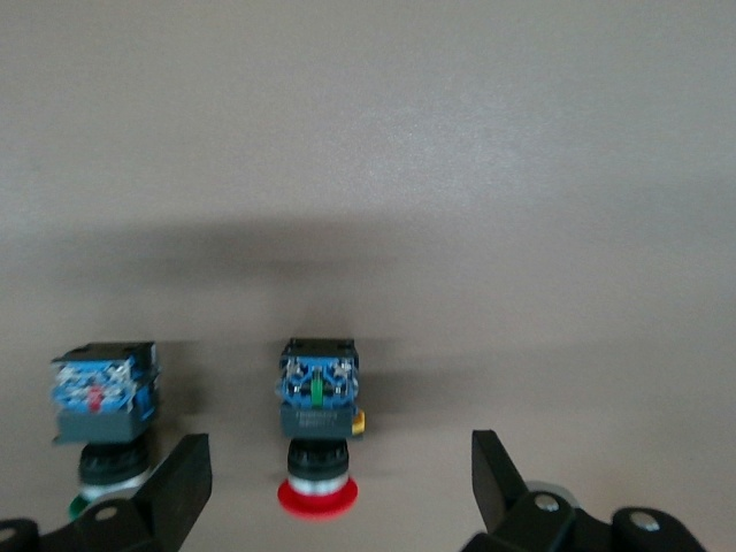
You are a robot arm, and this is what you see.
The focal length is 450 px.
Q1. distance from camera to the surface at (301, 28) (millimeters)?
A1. 193

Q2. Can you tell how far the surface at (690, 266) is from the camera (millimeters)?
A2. 217

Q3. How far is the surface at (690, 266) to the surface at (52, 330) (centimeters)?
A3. 31.4

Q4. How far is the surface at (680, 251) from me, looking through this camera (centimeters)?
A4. 21.5

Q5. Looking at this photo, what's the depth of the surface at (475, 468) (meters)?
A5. 0.143

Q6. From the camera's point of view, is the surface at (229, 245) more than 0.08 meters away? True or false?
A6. true

